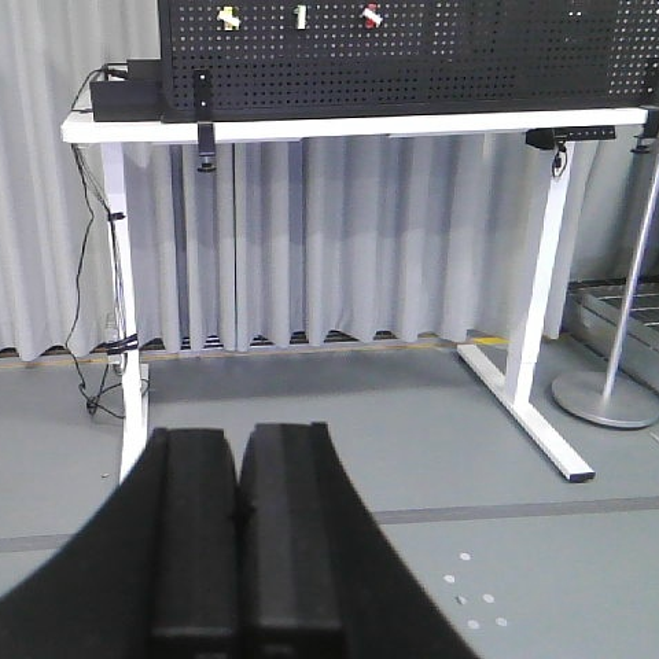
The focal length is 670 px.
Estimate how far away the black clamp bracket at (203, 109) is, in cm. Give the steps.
Actual span ≈ 17.9 cm
Endpoints: (201, 69), (208, 171)
Span in the image = sqrt((208 - 201)^2 + (171 - 69)^2) = 102 px
Depth = focal length * actual span / span in the image = 670 * 17.9 / 102 = 117.6 cm
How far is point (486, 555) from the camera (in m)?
1.376
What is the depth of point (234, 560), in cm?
8.4
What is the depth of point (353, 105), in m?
1.253
